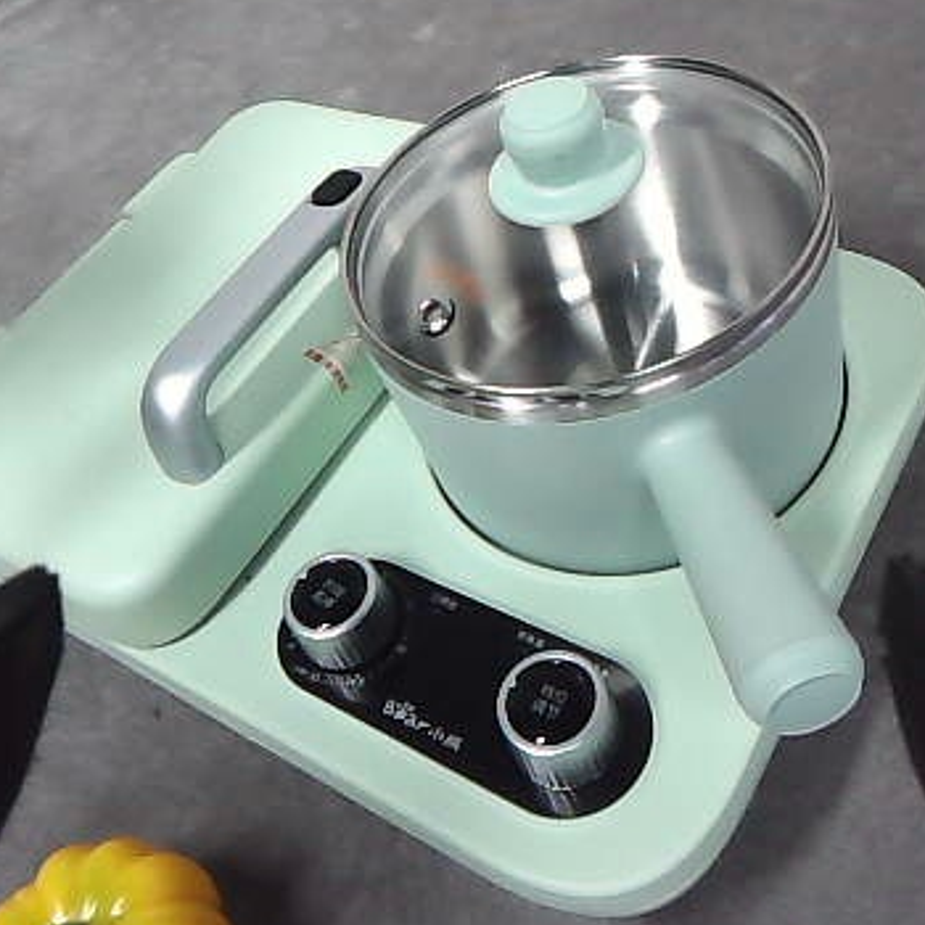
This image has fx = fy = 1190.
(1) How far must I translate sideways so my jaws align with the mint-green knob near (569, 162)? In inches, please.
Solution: About 1 inch right.
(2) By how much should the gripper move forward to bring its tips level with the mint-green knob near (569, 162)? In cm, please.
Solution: Roughly 24 centimeters ahead of the tips.
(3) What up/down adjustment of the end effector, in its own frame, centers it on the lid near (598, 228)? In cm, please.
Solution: The gripper should go 4 centimeters down.
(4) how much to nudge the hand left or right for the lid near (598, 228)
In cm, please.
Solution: Best guess: 4 centimeters right.
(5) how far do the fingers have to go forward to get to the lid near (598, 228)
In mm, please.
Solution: 254 millimeters more.
